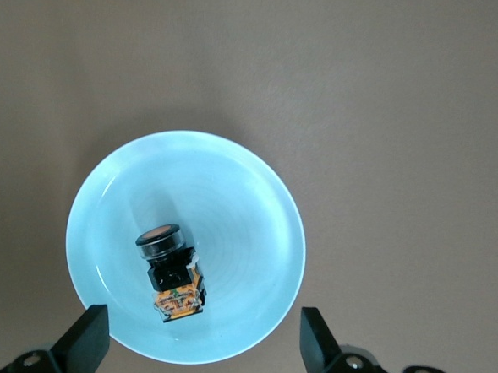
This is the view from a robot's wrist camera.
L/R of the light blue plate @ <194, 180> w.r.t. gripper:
Left
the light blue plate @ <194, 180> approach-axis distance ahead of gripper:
10.3 cm
